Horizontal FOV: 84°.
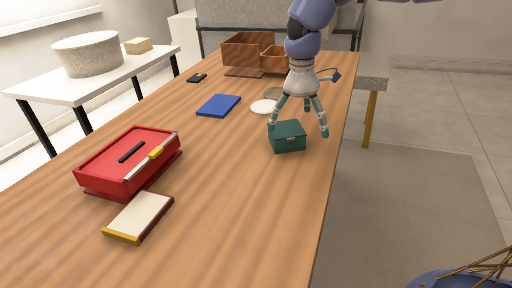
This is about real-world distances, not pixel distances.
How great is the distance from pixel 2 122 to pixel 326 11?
2.624 metres

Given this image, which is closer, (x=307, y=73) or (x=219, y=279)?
(x=219, y=279)

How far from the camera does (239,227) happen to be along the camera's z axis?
0.591 meters

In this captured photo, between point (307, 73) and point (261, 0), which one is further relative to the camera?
point (261, 0)

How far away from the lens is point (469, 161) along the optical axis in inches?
73.84

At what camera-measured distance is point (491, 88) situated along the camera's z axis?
2751 mm

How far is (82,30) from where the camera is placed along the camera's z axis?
2661 millimetres

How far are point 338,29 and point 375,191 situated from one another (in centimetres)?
114.9

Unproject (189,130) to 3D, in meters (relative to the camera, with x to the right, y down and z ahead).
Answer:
(-0.218, -0.044, 0.930)

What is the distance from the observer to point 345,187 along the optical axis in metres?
1.749

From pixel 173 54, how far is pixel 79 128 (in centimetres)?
127.7

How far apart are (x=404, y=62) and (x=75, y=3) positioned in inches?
134.29

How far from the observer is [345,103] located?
40.02 inches

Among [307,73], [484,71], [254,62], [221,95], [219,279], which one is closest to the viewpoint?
[219,279]

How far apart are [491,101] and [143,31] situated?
3680 millimetres

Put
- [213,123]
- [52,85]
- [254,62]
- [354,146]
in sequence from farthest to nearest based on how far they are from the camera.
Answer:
[354,146]
[52,85]
[254,62]
[213,123]

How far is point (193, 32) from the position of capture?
3.091 m

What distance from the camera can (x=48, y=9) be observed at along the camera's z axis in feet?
7.731

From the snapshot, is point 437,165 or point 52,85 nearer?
point 52,85

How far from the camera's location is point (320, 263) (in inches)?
52.88

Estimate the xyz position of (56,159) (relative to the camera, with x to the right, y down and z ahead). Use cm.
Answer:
(-59.1, 4.6, 84.0)

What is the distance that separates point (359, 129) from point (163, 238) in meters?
2.027

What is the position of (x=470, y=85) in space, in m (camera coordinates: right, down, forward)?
(2.145, -0.585, 2.834)
